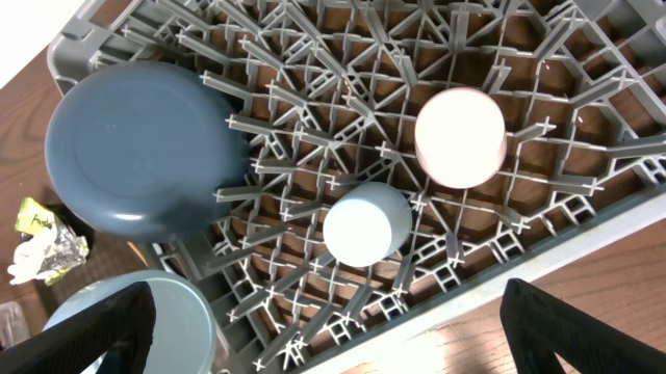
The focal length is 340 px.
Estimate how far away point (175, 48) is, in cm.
43.0
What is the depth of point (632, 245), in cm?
29.8
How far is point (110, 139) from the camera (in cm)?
32.2
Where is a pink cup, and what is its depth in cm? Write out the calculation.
Position in the image: (461, 135)
Opposite edges: (415, 143), (505, 133)
Size in the image = sqrt((505 - 415)^2 + (143 - 133)^2) = 91 px
Real size: about 5.8 cm
Distance from the camera = focal length * real size / size in the image = 340 * 5.8 / 91 = 21.7 cm
